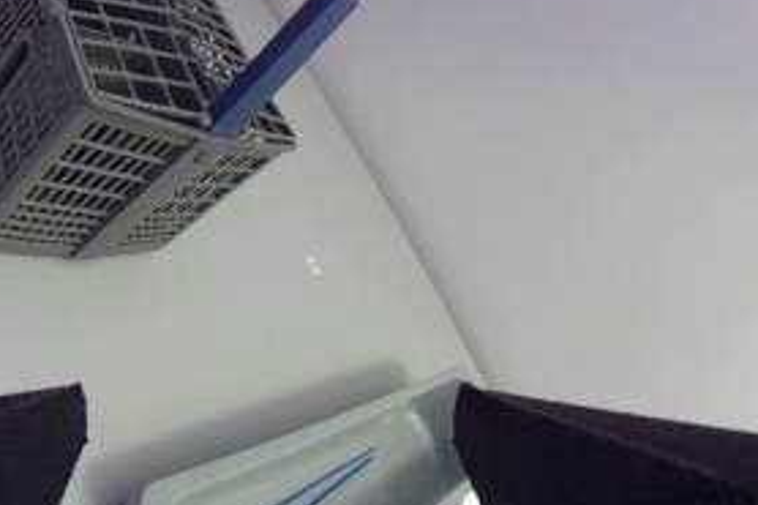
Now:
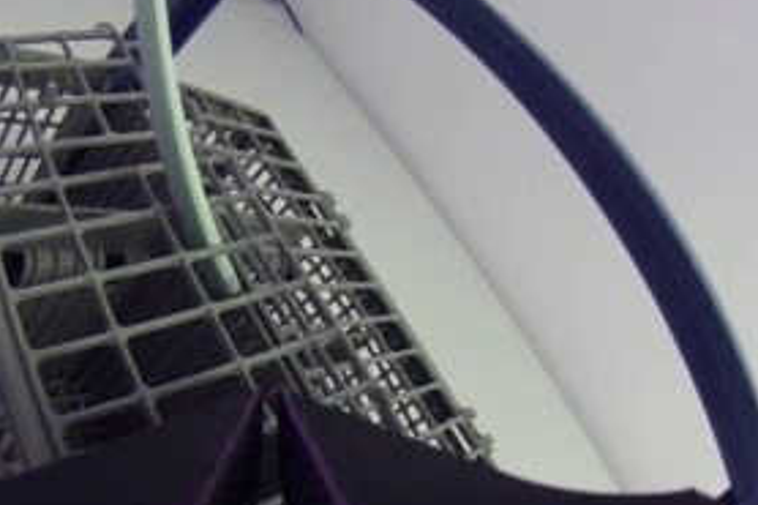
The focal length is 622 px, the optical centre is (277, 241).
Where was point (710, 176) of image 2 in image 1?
[530, 41]
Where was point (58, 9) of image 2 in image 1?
out of view
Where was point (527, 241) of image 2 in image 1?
[374, 86]
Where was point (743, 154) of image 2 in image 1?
[560, 26]
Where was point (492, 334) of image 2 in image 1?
[333, 148]
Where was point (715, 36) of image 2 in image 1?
out of view
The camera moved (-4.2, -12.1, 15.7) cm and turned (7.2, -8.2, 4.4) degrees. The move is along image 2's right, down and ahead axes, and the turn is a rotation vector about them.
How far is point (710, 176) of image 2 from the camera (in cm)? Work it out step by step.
Match in image 1: (530, 41)
Lens distortion: too large to triangulate
Depth ≈ 51.0 cm
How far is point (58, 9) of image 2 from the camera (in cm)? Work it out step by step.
Match in image 1: out of view, so can't triangulate
Depth ≈ 47.3 cm
